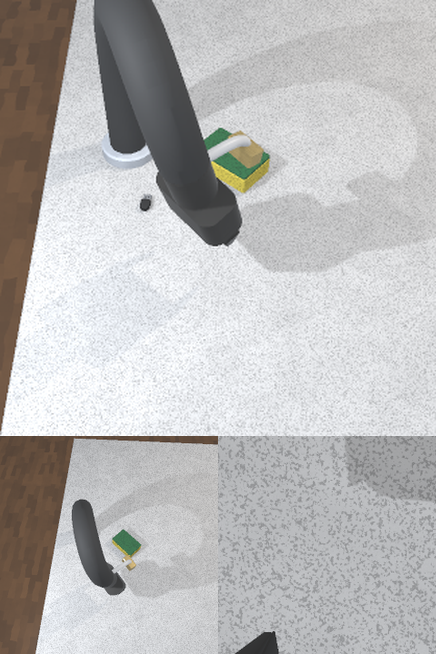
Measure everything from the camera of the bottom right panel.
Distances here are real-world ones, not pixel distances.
Measured point to point, the point at 428,523 and the point at 235,547 are 10 cm apart.
The depth of the point at 330,610 is 18 cm.
Looking through the camera, the point at 316,565 is about 18 cm away.
The picture puts the point at 416,598 at a depth of 17 cm.
In camera coordinates, the point at 235,547 has a depth of 19 cm.
As the crow flies, the point at 330,610 to the point at 416,598 is 4 cm.
The point at 257,476 is at a depth of 19 cm.
The camera's distance to the point at 428,523 comes out to 16 cm.
